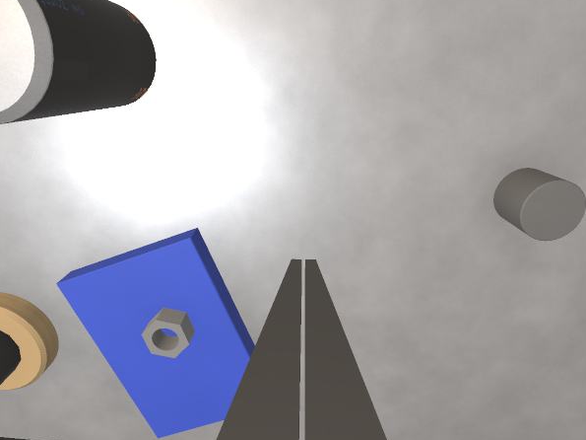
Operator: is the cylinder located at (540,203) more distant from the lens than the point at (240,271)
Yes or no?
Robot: No
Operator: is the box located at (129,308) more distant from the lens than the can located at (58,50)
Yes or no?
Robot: Yes
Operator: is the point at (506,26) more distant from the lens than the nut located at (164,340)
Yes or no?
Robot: No
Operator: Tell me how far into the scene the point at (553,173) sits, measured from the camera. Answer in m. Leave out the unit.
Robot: 0.279
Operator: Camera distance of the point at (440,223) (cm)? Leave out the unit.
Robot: 29.5
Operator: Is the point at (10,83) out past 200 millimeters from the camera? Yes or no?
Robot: No
